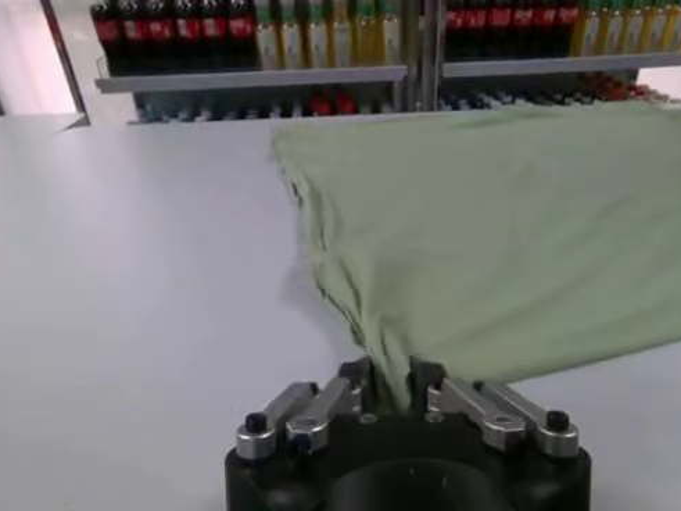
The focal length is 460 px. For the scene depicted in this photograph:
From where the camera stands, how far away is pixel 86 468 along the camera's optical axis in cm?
19.9

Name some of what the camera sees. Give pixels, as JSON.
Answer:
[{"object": "green fabric", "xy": [544, 222]}]

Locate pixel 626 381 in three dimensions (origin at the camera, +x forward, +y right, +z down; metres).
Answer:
(0.220, 0.143, 0.063)

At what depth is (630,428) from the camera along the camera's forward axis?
0.198m

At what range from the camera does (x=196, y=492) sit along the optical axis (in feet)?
0.615

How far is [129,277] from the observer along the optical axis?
1.024ft

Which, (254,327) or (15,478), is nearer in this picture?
(15,478)

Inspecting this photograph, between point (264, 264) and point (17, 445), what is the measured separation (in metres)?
0.166

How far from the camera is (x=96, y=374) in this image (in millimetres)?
240

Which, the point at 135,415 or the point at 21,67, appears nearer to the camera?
the point at 135,415

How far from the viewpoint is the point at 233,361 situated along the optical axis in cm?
24.7

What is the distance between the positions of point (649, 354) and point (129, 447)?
0.860 feet

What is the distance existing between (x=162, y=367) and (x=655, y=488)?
0.764ft

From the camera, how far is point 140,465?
19.9 cm

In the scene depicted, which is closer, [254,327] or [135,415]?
[135,415]

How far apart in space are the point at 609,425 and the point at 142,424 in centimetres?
21.6

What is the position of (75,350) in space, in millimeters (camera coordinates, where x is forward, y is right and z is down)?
(254, -144, 52)

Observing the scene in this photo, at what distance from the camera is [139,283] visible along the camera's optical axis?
0.304m
